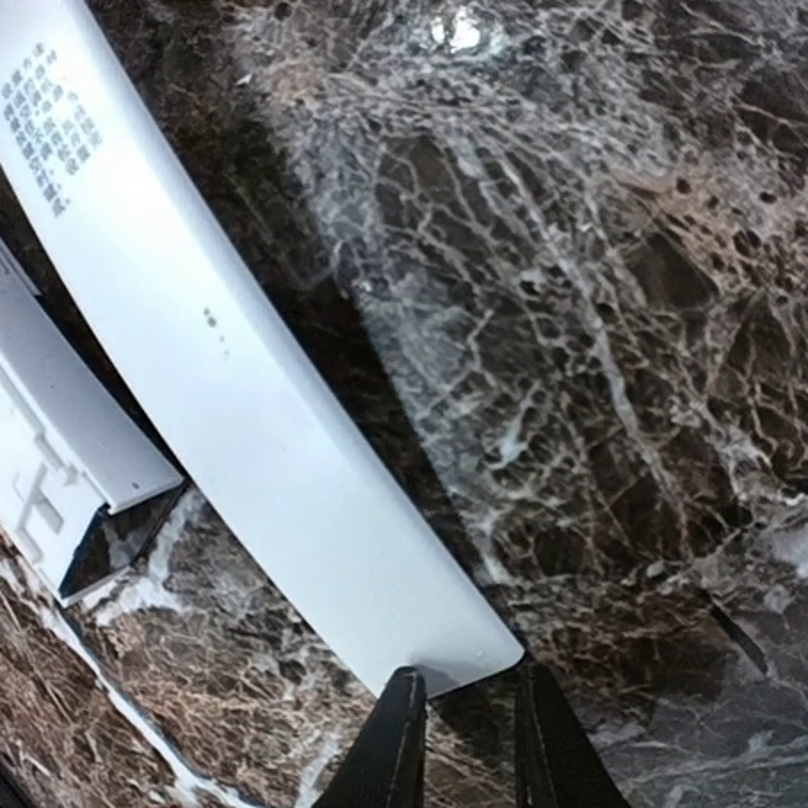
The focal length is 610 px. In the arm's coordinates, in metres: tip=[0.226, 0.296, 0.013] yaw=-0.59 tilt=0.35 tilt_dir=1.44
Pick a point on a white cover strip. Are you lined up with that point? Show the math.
White cover strip: at (185, 323)
Where the gripper would land: (473, 692)
Gap right in the picture: about -0.038 m
Gap up in the picture: about 0.061 m
Picture right, in the arm's axes = (cos(yaw), sin(yaw)) = (cos(-0.59), sin(-0.59)) = (0.831, -0.556)
Picture up, in the arm's axes = (-sin(yaw), cos(yaw)) = (0.556, 0.831)
Move = gap right * picture right + gap up * picture up = -0.038 * (0.831, -0.556) + 0.061 * (0.556, 0.831) = (0.002, 0.072) m
New position = tip + move = (0.226, 0.296) + (0.002, 0.072) = (0.228, 0.368) m
Length of the move = sqrt(0.002^2 + 0.072^2) = 0.072 m
Lined up (within 0.02 m)? 0.072 >= 0.02, so no
